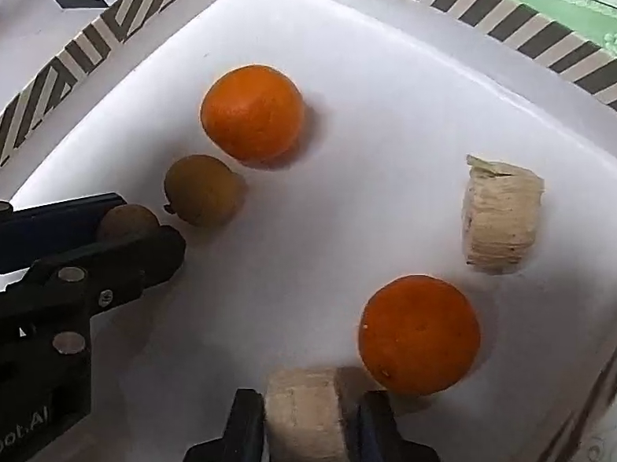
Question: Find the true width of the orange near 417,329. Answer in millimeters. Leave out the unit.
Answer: 31

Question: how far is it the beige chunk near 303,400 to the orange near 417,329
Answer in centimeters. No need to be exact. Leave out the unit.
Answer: 3

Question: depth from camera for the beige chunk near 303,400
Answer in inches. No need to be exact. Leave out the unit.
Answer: 4

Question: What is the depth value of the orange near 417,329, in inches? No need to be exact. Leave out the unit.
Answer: 4

